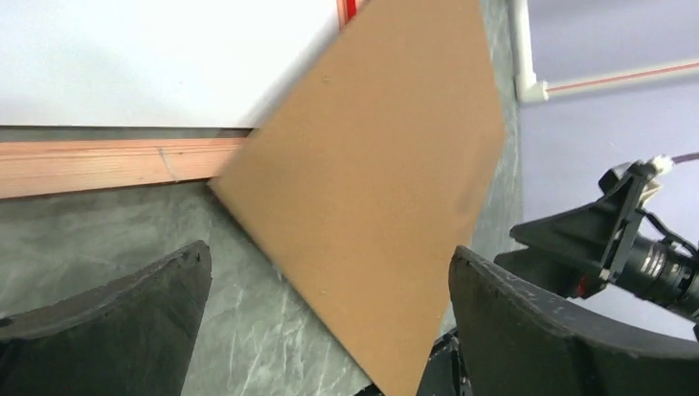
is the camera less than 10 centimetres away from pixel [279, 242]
No

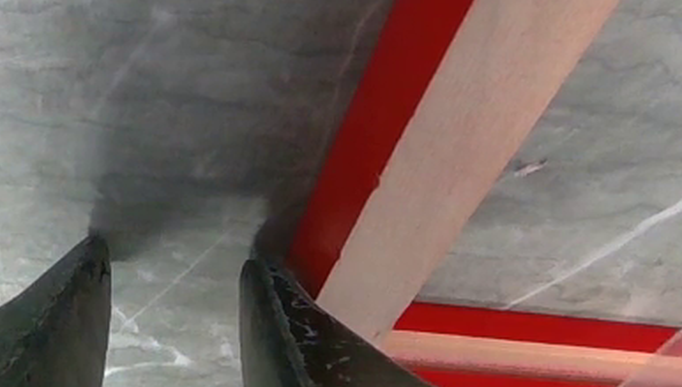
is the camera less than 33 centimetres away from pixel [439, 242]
Yes

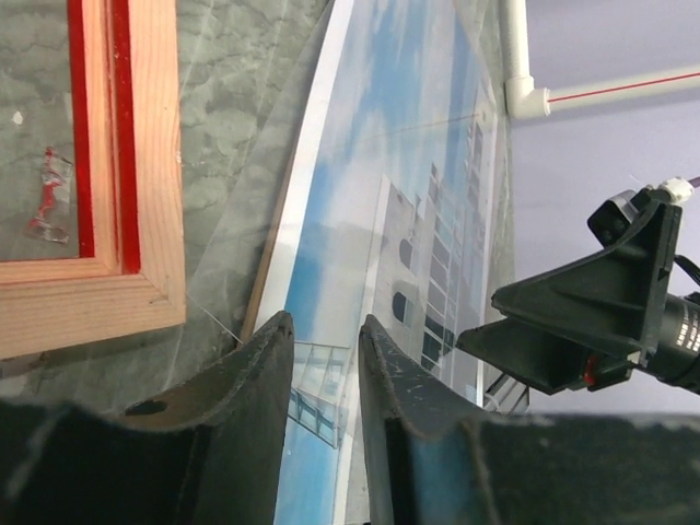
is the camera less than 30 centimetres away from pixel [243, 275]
Yes

